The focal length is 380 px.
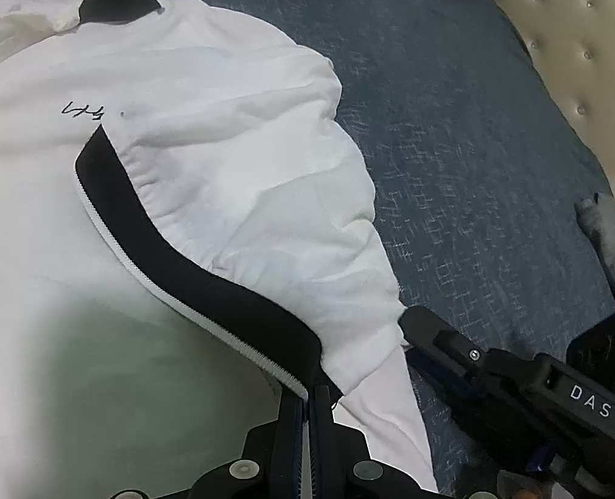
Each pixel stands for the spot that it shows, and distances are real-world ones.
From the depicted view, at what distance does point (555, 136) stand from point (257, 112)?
626 mm

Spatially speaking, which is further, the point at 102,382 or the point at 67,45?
the point at 67,45

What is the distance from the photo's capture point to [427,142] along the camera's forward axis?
285 mm

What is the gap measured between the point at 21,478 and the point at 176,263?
0.095 m

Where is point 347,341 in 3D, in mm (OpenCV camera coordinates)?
(16, 36, 146)

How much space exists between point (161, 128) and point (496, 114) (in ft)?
1.434

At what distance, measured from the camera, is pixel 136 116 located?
5.53 inches

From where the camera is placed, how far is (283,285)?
0.142m

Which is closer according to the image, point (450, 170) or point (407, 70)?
point (450, 170)

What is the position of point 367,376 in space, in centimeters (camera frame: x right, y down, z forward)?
(2.7, 5.7, 16.0)

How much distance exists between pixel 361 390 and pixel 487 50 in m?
0.651

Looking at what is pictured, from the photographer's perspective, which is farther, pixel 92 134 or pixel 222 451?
pixel 92 134

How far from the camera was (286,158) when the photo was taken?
0.169 m

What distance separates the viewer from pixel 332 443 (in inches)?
3.48

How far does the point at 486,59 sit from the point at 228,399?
0.638 meters

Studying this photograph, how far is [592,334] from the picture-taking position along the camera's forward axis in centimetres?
19.0

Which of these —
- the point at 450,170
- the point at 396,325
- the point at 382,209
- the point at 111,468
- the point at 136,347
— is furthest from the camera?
the point at 450,170

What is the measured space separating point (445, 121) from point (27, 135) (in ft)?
1.069

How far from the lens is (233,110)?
0.531ft

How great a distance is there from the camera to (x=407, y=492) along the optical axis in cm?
6.6

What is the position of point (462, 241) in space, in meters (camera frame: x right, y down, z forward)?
(0.114, -0.008, 0.261)

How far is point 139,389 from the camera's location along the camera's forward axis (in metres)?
0.109

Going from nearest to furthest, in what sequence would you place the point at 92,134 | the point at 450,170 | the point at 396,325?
the point at 92,134 → the point at 396,325 → the point at 450,170
